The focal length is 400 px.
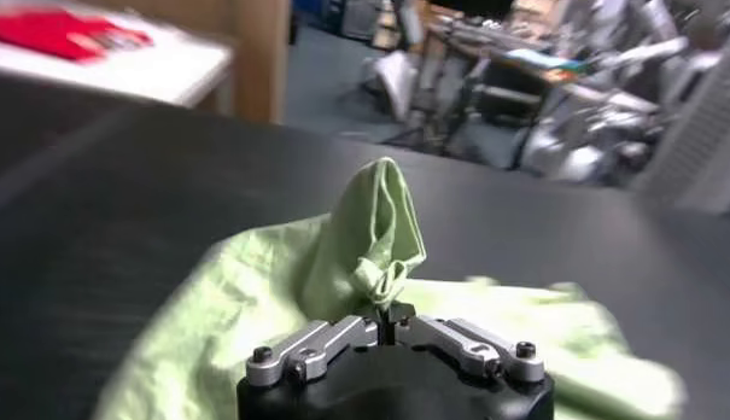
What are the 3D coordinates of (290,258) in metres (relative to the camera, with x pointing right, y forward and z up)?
(-0.059, 0.314, -0.039)

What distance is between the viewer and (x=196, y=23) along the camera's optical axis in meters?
1.28

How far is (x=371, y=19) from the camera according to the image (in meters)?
5.86

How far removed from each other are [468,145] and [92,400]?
314.4 cm

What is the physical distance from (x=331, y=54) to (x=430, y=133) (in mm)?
2684

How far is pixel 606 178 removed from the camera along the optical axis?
3099 mm

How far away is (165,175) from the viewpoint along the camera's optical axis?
44.7 cm

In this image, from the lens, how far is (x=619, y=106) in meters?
1.51

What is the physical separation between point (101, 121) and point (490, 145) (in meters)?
3.10

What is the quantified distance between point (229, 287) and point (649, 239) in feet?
1.91

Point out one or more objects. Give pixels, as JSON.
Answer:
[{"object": "pinched peak", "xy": [380, 220]}]

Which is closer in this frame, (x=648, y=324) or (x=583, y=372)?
(x=583, y=372)

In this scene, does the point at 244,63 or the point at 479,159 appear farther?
the point at 479,159

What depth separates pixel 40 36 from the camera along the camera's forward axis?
2.273ft

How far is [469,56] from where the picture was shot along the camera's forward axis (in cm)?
216.8

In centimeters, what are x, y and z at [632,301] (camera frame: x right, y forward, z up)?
(29.6, 43.1, -10.0)

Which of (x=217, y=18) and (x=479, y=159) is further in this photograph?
(x=479, y=159)

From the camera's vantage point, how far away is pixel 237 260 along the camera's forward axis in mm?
315
